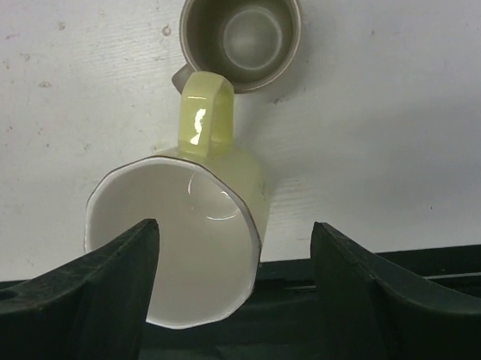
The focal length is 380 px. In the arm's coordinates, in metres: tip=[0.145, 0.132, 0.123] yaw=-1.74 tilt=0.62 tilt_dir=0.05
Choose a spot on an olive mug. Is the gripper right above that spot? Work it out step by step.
Olive mug: at (242, 31)
Spot straight below the gripper: (246, 197)
Gap right in the picture: about -0.015 m
Gap up in the picture: about 0.087 m
Picture right, in the arm's axes = (cos(yaw), sin(yaw)) = (cos(-1.74), sin(-1.74)) = (-0.168, -0.986)
Picture up, in the arm's axes = (-sin(yaw), cos(yaw)) = (0.986, -0.168)
Move = gap right * picture right + gap up * picture up = -0.015 * (-0.168, -0.986) + 0.087 * (0.986, -0.168) = (0.088, 0.000) m
New position = tip + move = (0.145, 0.132) + (0.088, 0.000) = (0.233, 0.132) m
Distance to move = sqrt(0.088^2 + 0.000^2) = 0.088 m
Lined up (within 0.02 m)? 0.088 >= 0.02, so no
